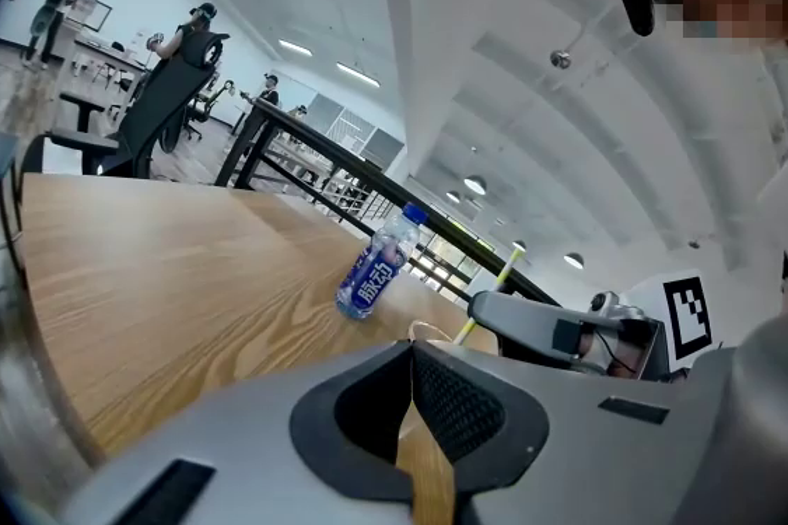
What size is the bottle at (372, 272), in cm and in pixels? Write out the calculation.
Real size ≈ 21.2 cm
Opposite edges: (346, 313), (417, 206)
Apparent size = √((417 - 346)² + (313 - 206)²) = 128 px
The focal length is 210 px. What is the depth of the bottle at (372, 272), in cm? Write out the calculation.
Depth = focal length · real size / apparent size = 210 · 21.2 / 128 = 34.8 cm
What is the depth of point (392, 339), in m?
0.359
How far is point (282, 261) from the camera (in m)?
0.353
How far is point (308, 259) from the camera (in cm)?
42.2
